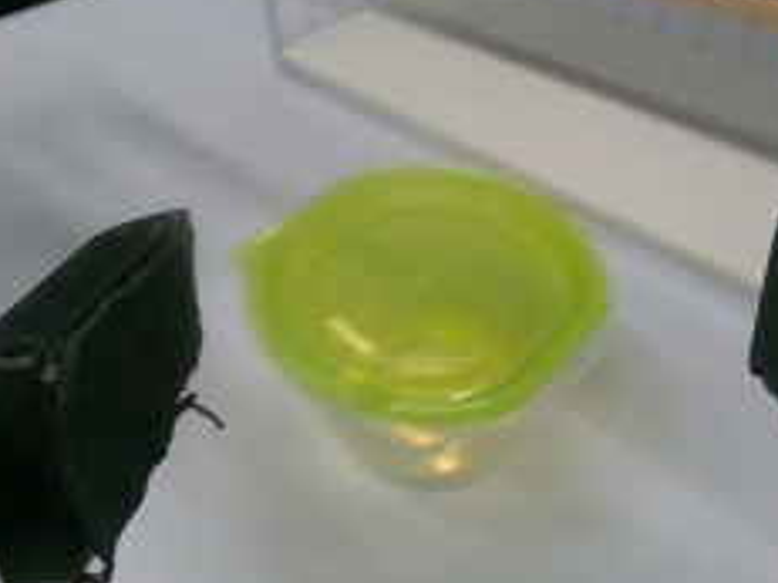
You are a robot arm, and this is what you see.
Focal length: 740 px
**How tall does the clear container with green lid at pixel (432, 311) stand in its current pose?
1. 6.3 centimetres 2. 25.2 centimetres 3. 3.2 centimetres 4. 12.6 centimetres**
1

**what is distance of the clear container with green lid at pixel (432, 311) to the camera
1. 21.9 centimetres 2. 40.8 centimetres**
1

